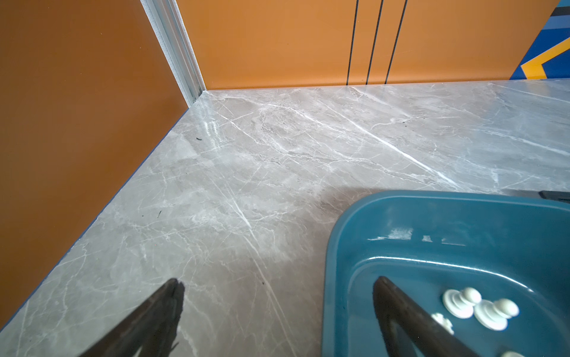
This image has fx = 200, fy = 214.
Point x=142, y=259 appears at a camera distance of 19 cm.
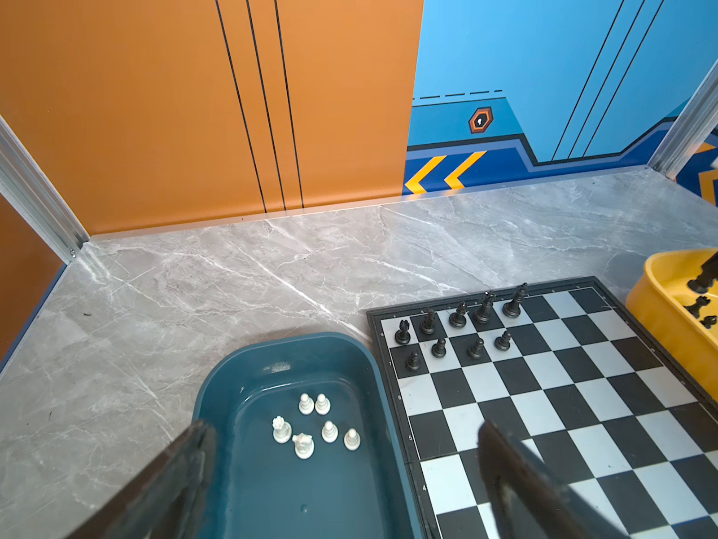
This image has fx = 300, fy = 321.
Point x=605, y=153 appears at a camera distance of 67 cm.
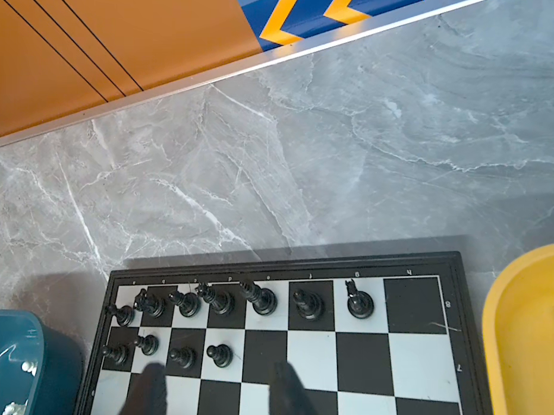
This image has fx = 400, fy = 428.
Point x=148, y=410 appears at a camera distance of 8 cm.
